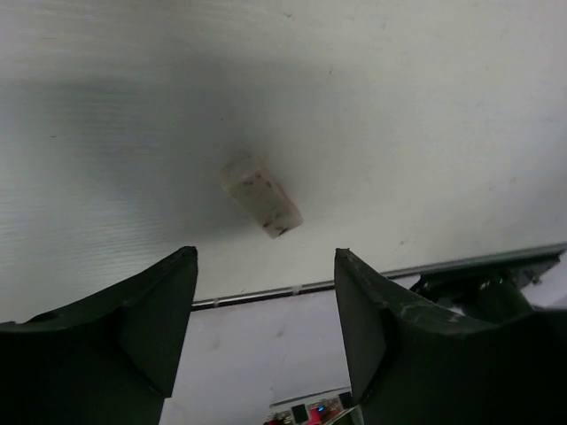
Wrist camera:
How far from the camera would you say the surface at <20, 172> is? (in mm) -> 135
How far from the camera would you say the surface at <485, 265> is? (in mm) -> 351
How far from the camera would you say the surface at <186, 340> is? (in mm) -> 292
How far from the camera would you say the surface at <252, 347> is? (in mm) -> 353
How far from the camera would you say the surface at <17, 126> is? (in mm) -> 121
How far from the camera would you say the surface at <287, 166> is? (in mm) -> 173
